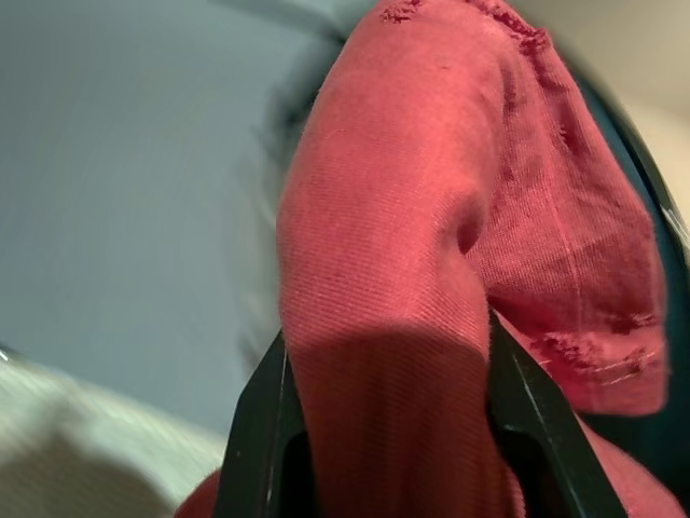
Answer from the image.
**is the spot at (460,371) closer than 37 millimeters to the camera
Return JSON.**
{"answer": false}

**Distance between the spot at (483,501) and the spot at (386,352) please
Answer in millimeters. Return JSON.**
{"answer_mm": 29}

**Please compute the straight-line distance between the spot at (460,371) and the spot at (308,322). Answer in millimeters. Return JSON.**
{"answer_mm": 28}

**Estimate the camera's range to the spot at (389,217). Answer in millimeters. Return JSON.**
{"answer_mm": 79}

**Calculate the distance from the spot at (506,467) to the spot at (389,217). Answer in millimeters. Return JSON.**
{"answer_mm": 48}

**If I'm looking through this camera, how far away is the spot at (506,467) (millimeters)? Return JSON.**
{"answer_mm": 71}

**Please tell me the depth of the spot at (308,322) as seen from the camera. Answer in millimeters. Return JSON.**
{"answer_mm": 77}

